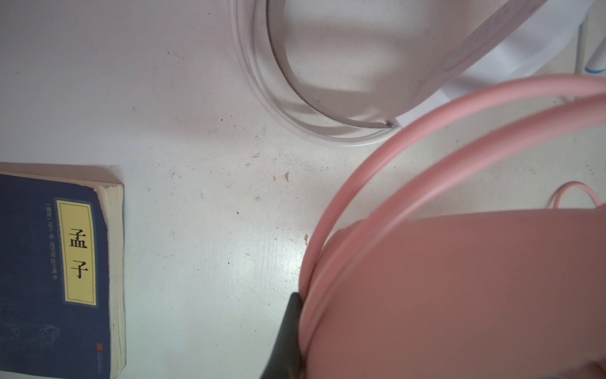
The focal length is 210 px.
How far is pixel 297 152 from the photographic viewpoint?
0.206m

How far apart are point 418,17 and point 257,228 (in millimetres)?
241

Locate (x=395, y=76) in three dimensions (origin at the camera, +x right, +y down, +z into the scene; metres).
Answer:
(0.087, -0.097, 0.202)

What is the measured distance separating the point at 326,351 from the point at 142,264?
0.747ft

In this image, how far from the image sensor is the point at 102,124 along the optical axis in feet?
0.627

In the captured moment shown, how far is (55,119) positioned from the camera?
0.188 meters

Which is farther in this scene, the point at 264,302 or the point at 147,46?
the point at 264,302

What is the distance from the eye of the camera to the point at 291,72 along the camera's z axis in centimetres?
19.4

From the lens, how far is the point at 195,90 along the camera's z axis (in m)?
0.192

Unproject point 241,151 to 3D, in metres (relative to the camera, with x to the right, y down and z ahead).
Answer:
(-0.060, -0.031, 0.202)

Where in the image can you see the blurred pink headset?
[459, 295]

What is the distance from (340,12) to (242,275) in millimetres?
255

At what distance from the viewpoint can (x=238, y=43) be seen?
0.189 meters

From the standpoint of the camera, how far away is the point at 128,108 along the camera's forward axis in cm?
19.1

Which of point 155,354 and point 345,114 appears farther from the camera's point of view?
point 155,354

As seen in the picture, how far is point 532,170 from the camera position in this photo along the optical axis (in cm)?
22.5

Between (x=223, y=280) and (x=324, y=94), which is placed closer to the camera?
(x=324, y=94)

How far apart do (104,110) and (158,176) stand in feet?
0.228
